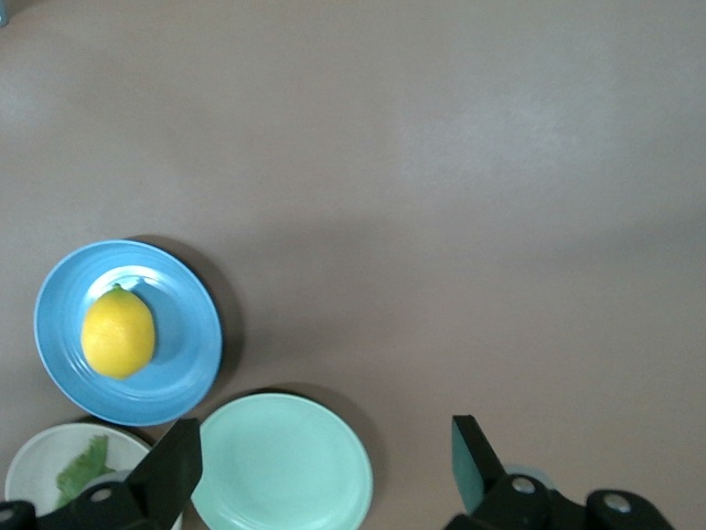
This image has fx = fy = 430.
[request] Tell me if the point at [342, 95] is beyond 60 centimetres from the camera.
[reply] no
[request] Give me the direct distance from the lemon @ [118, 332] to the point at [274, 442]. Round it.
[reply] 20 centimetres
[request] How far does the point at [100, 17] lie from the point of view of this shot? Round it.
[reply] 40 centimetres
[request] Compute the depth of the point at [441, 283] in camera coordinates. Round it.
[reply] 43 centimetres
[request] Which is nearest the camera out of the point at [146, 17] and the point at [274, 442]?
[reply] the point at [146, 17]
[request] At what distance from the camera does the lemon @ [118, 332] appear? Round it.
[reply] 39 centimetres
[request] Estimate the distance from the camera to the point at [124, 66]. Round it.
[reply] 41 centimetres
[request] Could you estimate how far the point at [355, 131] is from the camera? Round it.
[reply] 41 centimetres
